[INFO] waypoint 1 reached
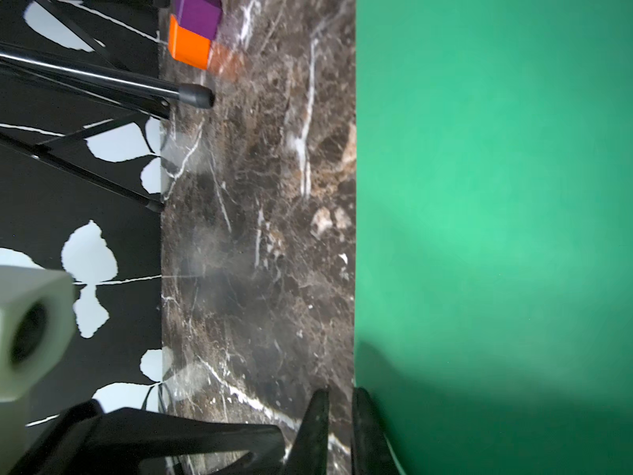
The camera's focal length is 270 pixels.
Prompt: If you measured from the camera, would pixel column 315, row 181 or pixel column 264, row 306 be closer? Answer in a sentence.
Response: Pixel column 315, row 181 is nearer the lens.

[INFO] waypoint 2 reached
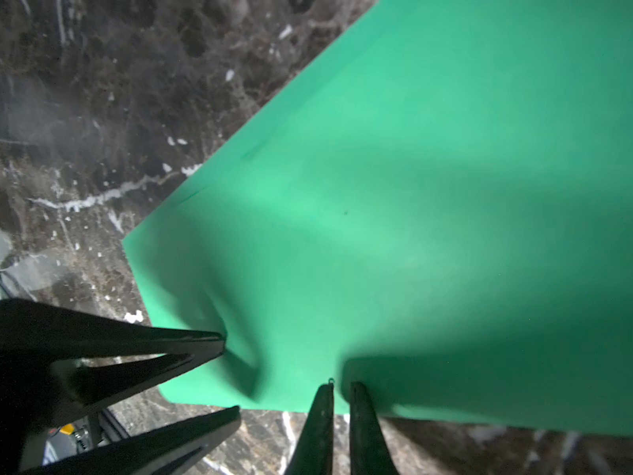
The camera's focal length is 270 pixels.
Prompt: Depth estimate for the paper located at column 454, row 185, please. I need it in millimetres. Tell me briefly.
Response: 67 mm from the camera.

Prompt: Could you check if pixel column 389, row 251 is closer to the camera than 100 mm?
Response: Yes.

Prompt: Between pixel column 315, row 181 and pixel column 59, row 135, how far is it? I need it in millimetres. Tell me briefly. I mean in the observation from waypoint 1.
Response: Around 548 mm.

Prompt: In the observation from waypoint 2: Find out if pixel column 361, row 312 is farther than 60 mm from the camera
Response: Yes.

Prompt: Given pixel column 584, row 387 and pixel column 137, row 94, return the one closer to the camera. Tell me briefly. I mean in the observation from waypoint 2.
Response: Pixel column 584, row 387, I think.

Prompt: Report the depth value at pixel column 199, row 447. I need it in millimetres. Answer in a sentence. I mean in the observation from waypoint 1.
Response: The depth is 119 mm.

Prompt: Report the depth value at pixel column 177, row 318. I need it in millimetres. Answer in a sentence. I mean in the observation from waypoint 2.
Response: I'd estimate 161 mm.

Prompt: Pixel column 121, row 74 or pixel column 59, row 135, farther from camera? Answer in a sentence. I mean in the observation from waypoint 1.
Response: Pixel column 59, row 135 is the more distant one.

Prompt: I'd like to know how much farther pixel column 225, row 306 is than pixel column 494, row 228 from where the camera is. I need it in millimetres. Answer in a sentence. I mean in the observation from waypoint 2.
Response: Depth difference is 68 mm.

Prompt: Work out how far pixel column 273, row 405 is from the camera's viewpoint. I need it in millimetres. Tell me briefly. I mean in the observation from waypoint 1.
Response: Approximately 171 mm.

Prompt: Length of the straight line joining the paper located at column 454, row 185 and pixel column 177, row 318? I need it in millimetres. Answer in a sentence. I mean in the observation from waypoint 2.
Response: It's about 160 mm.

